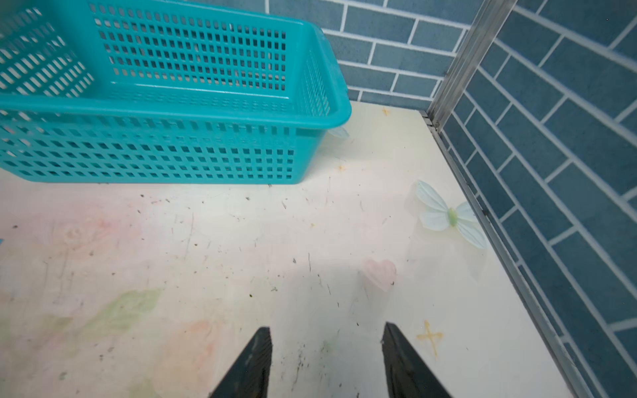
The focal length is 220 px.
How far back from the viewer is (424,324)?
21.0 centimetres

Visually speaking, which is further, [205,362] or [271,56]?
[271,56]

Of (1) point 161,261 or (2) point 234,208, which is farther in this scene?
(2) point 234,208

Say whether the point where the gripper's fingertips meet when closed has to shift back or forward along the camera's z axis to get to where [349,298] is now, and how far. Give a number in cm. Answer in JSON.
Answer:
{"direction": "forward", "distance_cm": 11.8}

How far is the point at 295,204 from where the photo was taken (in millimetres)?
268

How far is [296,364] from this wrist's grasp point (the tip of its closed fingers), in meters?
0.105

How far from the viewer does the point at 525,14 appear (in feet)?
1.133

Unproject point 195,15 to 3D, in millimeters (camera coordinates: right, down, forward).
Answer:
(-180, -254, 315)

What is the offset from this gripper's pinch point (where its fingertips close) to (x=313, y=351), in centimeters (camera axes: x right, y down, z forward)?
(-0.8, 5.8, 8.8)

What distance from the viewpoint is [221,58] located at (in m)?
0.356

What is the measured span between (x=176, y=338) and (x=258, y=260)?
8.3 centimetres

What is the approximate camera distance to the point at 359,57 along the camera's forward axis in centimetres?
42.5

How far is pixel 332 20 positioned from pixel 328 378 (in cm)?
47.2

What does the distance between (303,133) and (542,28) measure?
0.390 meters

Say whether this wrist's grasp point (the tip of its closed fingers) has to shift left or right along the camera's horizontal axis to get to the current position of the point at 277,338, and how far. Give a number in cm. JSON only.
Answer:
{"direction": "left", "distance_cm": 3.7}

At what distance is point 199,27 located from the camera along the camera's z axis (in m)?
0.323

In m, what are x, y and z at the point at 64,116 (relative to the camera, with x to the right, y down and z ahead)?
(-0.191, -0.063, 0.166)

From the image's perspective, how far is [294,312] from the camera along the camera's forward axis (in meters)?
0.197

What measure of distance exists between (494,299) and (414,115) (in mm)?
338

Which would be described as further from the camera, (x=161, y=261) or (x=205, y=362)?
(x=161, y=261)

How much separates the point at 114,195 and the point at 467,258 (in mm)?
397

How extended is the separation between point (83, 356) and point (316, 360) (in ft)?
0.547

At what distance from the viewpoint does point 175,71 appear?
1.152ft

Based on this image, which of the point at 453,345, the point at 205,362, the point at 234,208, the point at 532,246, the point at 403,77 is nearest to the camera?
the point at 205,362

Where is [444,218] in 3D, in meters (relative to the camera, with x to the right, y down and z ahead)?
(0.158, 0.012, 0.296)

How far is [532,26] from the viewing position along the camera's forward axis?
0.334 metres

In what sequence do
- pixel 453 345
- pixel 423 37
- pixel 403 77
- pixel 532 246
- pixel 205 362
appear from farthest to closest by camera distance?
pixel 403 77, pixel 423 37, pixel 532 246, pixel 453 345, pixel 205 362
